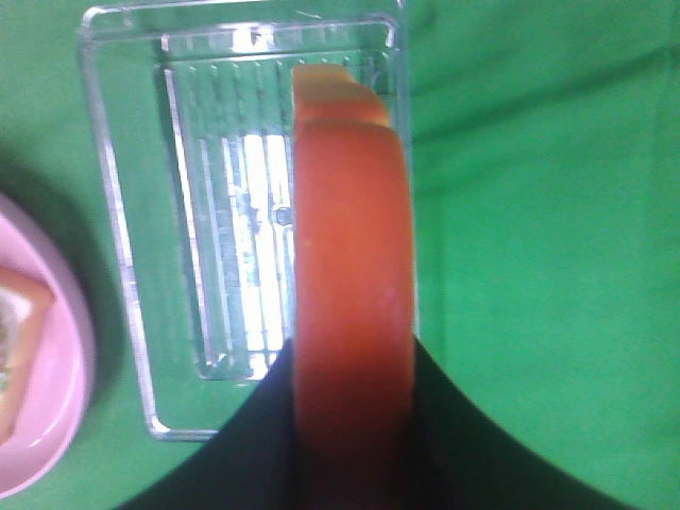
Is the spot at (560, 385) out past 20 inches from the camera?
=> No
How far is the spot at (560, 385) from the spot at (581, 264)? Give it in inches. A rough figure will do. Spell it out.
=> Three inches
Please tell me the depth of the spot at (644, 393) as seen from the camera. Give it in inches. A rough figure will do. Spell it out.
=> Eleven inches
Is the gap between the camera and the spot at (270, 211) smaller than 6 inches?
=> No
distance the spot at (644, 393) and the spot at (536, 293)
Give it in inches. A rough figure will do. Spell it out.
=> Three inches
